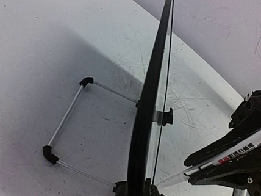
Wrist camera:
Input: What's the fingertip-to-target distance if the target is the board located at (155, 79)?
Output: Looks like 56 millimeters.
